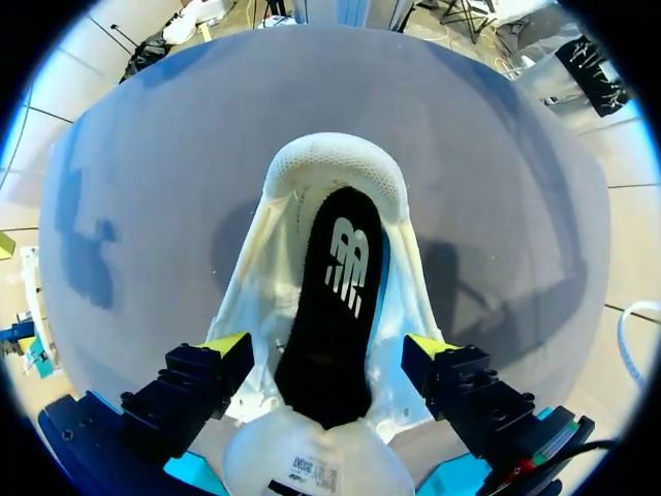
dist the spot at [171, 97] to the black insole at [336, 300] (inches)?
Looks like 12in.
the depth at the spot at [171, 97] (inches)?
About 6in.
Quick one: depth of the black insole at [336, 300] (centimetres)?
About 14cm from the camera.
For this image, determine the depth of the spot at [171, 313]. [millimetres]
Looks like 178mm.
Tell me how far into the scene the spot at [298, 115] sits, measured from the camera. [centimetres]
17cm, roughly.
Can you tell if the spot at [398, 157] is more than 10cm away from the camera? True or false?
True
